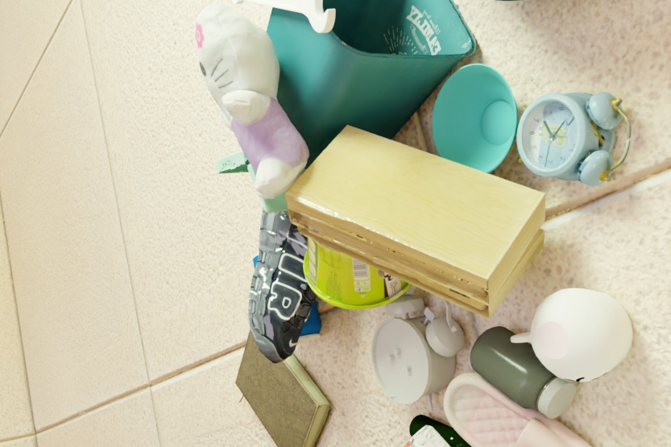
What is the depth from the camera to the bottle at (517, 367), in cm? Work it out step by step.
Opposite edges: (476, 339), (568, 408)
Actual span parallel to the image plane ≈ 12.1 cm
Span in the image = √((568 − 476)² + (408 − 339)²) = 115 px
Focal length ≈ 740 px
Depth = focal length × actual span / span in the image = 740 × 12.1 / 115 = 77.9 cm
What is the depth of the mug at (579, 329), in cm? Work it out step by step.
Opposite edges: (542, 301), (619, 364)
Actual span parallel to the image plane ≈ 9.8 cm
Span in the image = √((619 − 542)² + (364 − 301)²) = 99 px
Depth = focal length × actual span / span in the image = 740 × 9.8 / 99 = 73.3 cm
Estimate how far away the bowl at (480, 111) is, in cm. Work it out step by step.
Opposite edges: (480, 63), (480, 170)
Actual span parallel to the image plane ≈ 11.8 cm
Span in the image = 170 − 63 = 107 px
Depth = focal length × actual span / span in the image = 740 × 11.8 / 107 = 81.6 cm
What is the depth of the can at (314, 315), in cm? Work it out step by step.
Opposite edges: (256, 256), (307, 336)
Actual span parallel to the image plane ≈ 14.2 cm
Span in the image = √((307 − 256)² + (336 − 256)²) = 95 px
Depth = focal length × actual span / span in the image = 740 × 14.2 / 95 = 110.6 cm
